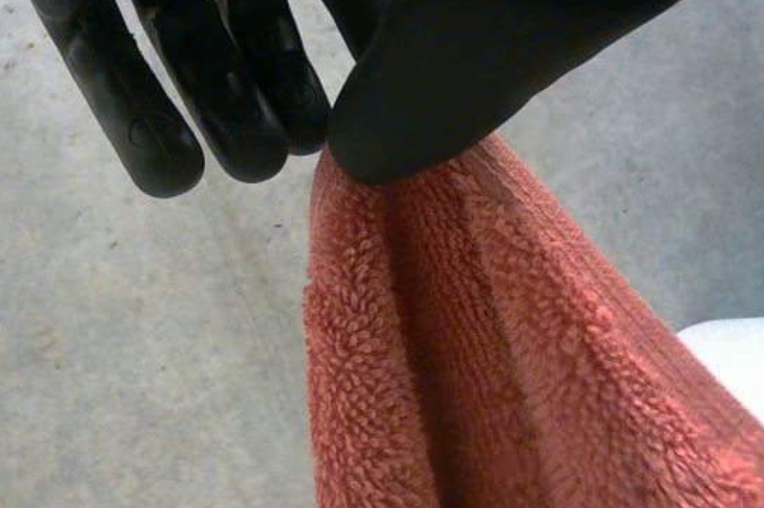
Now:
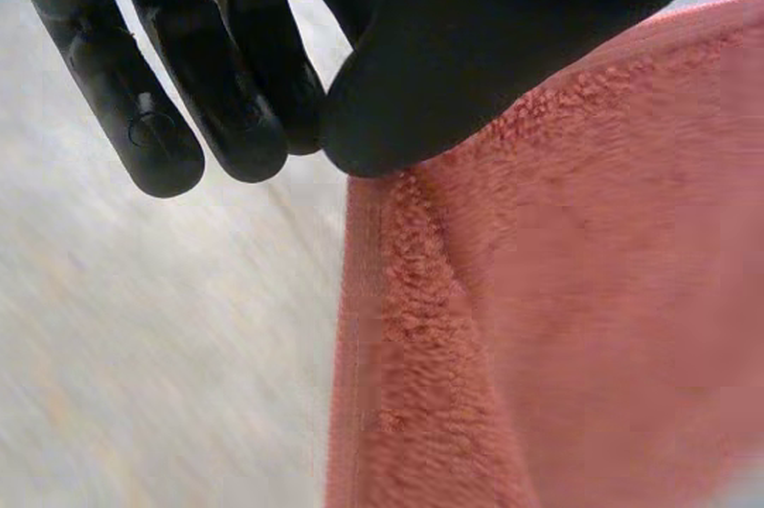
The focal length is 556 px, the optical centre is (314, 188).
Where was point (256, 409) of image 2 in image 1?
[107, 265]
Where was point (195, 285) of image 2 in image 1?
[61, 150]
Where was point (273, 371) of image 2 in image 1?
[127, 235]
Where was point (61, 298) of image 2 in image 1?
out of view
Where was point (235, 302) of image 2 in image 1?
[98, 170]
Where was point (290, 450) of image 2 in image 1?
[134, 300]
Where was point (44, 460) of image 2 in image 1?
out of view
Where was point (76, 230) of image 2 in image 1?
out of view
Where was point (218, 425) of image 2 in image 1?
[71, 274]
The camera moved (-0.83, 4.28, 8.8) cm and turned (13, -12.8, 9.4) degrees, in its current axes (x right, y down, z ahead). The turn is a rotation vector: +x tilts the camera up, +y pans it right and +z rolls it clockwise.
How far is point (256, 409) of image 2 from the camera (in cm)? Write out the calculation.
In image 1: (107, 265)
Lens distortion: small
With the camera's turn undone = (107, 265) rotated by (-13, 12.8, -9.4) degrees = (257, 416)
Parallax in y = 416 − 409 = 7 px, too small to triangulate
Depth ≈ 61.5 cm
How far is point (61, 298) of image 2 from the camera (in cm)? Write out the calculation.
In image 1: out of view, so can't triangulate
Depth ≈ 68.2 cm
